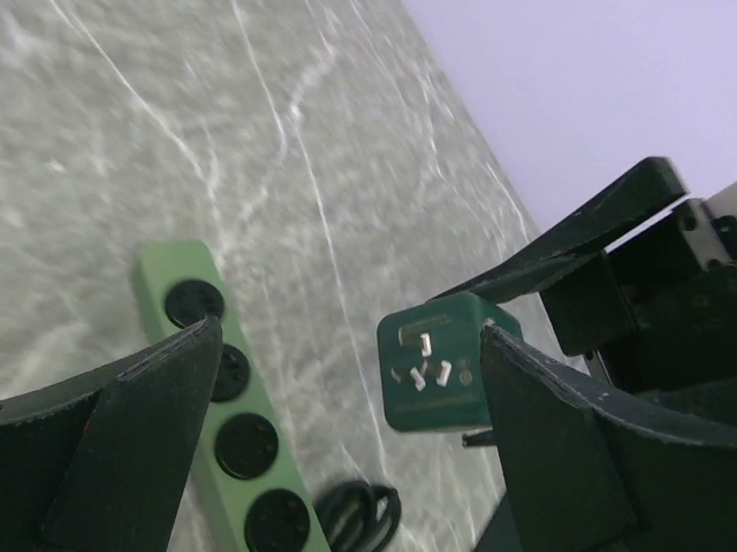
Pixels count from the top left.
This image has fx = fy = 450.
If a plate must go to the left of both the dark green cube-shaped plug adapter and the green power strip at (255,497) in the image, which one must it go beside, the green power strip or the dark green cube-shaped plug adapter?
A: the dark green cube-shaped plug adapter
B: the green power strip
B
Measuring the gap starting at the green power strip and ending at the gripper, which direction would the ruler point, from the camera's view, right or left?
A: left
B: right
B
